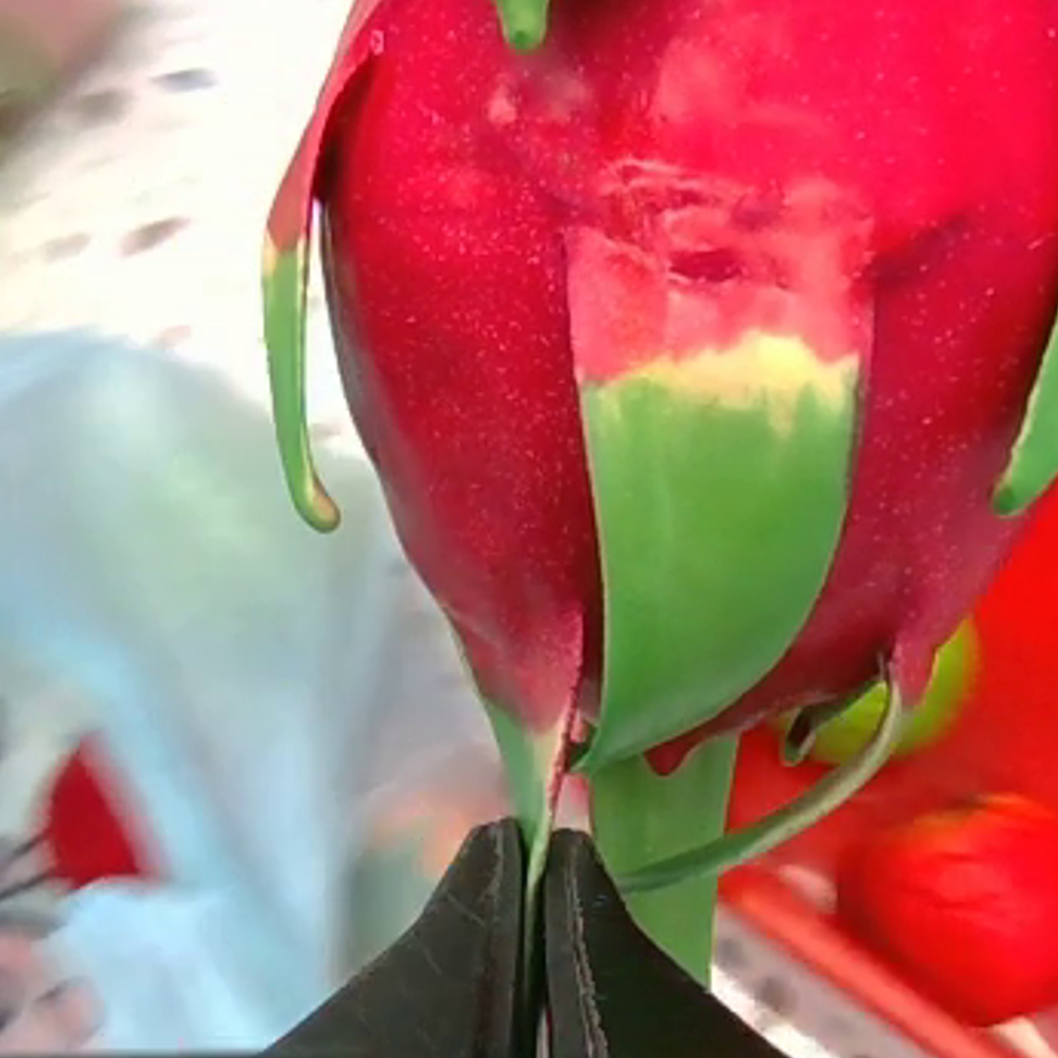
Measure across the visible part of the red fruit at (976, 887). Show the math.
True size ≈ 5.9 cm
Opposite edges: (955, 811), (1014, 1018)
Size in pixels = √((1014 - 955)² + (1018 - 811)²) = 215 px
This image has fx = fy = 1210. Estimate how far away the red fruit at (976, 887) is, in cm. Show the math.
Distance from the camera = focal length · true size / size in pixels = 1210 · 5.9 / 215 = 33.2 cm
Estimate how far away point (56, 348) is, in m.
0.32
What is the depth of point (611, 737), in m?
0.12
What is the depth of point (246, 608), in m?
0.33
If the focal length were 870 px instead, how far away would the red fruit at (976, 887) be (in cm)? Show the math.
Distance from the camera = focal length · true size / size in pixels = 870 · 5.9 / 215 = 23.9 cm
